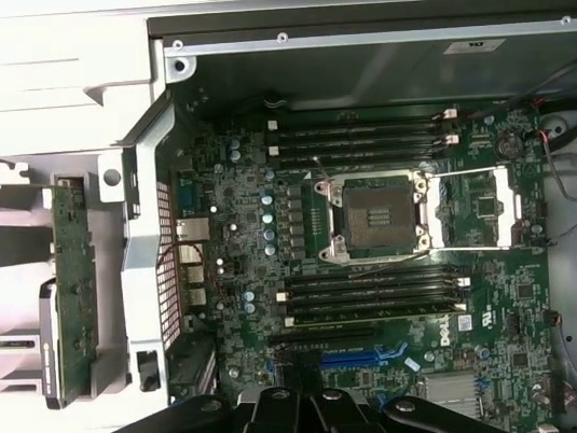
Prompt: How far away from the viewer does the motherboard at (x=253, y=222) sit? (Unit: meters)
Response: Around 0.349 meters.

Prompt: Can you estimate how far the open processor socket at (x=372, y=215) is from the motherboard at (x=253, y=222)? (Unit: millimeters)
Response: Approximately 98 millimeters.

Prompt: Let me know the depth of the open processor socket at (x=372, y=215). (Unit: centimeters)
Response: I'd say 35.2 centimeters.

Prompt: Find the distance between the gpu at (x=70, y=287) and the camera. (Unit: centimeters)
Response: I'd say 29.5 centimeters.

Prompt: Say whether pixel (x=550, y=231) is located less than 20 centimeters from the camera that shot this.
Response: no

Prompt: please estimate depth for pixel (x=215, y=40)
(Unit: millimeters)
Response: Roughly 203 millimeters.

